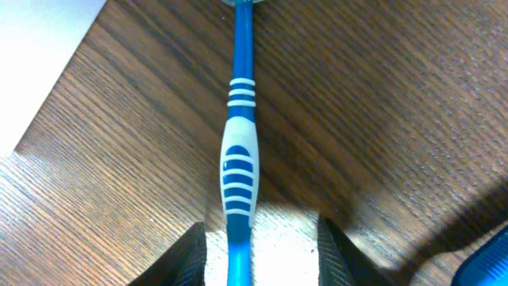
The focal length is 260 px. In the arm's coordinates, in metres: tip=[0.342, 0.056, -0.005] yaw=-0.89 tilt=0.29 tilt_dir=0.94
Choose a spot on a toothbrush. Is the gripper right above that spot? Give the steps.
Toothbrush: at (237, 171)
Where the gripper would land: (251, 236)
Error right in the picture ≈ -0.004 m
Error up in the picture ≈ 0.027 m
Picture right, in the arm's axes = (cos(yaw), sin(yaw)) = (cos(-0.89), sin(-0.89)) = (0.629, -0.777)
Picture up, in the arm's axes = (-sin(yaw), cos(yaw)) = (0.777, 0.629)
Move = error right * picture right + error up * picture up = -0.004 * (0.629, -0.777) + 0.027 * (0.777, 0.629) = (0.018, 0.020) m
New position = tip + move = (0.342, 0.056) + (0.018, 0.020) = (0.360, 0.076) m
Distance to move = sqrt(0.018^2 + 0.020^2) = 0.027 m
Lined up (within 0.02 m)? 0.027 >= 0.02, so no
